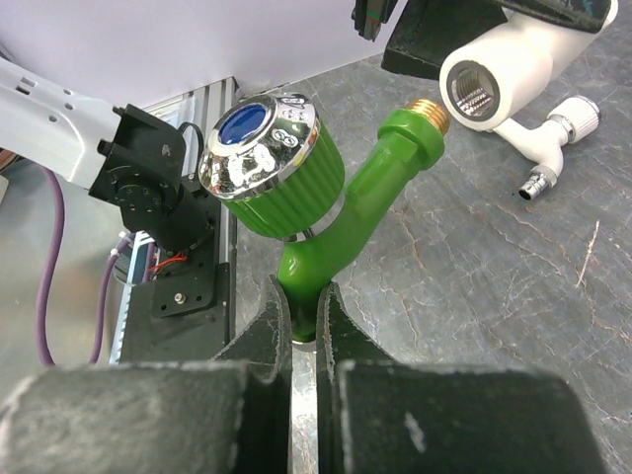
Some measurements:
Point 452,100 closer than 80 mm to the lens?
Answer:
no
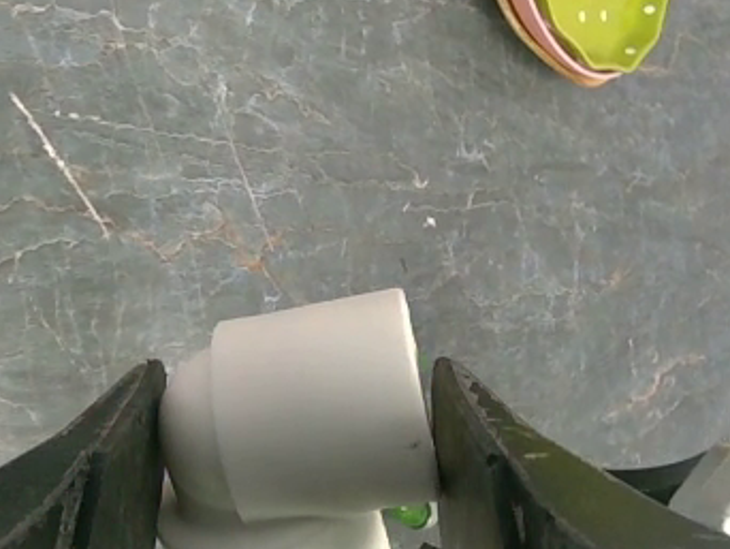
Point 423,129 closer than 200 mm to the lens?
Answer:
no
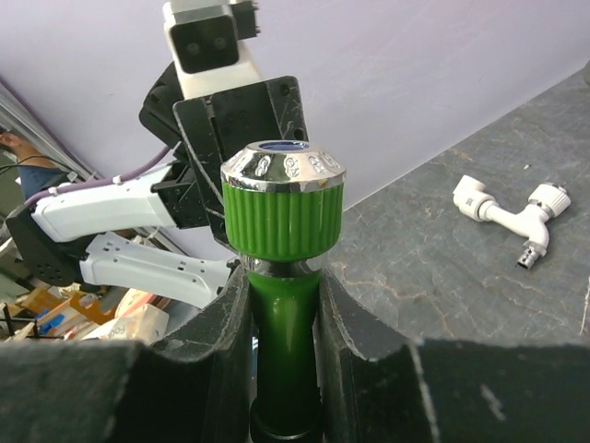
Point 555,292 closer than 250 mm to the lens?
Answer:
no
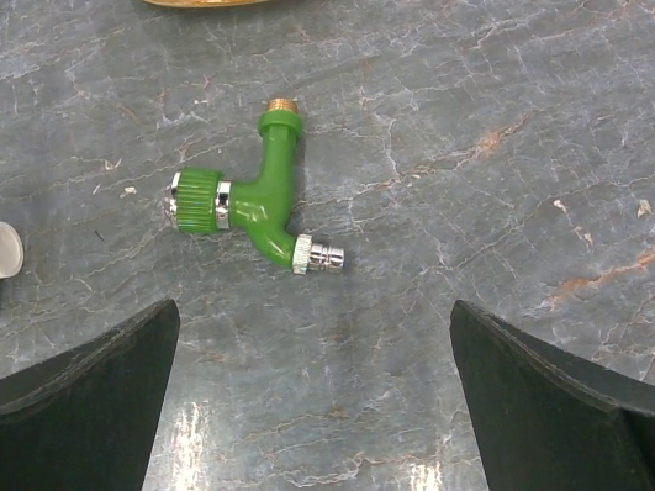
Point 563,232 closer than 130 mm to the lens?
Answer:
no
